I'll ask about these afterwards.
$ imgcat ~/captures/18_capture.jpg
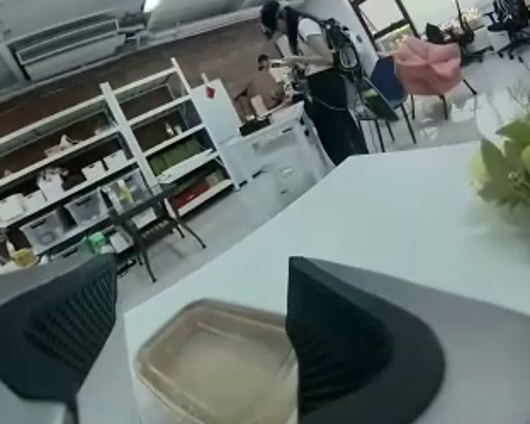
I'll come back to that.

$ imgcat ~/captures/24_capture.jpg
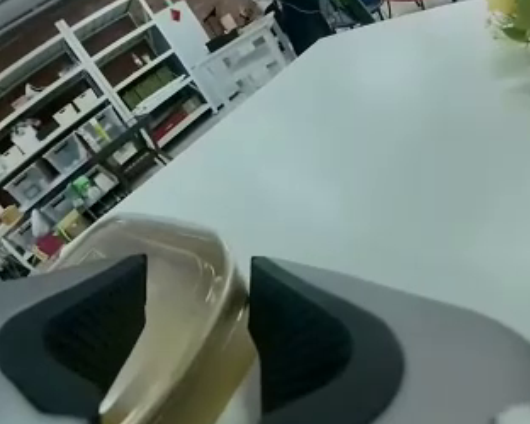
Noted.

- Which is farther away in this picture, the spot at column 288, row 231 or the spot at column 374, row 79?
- The spot at column 374, row 79.
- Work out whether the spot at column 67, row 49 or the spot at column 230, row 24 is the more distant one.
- The spot at column 230, row 24.
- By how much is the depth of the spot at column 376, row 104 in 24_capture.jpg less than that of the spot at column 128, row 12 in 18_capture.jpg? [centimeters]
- 202 cm.
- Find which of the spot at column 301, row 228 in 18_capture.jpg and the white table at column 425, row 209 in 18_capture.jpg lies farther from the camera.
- The spot at column 301, row 228 in 18_capture.jpg.
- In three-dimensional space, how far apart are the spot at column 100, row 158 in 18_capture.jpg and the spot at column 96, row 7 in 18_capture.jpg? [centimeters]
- 187 cm.
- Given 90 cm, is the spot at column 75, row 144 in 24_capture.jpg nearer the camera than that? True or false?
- False.
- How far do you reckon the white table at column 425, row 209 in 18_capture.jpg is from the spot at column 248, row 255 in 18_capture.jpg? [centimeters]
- 29 cm.
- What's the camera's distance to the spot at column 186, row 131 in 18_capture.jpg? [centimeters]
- 311 cm.
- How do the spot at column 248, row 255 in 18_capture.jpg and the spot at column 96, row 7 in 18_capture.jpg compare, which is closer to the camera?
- The spot at column 248, row 255 in 18_capture.jpg.
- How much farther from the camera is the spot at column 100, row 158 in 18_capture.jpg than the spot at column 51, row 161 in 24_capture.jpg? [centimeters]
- 66 cm.
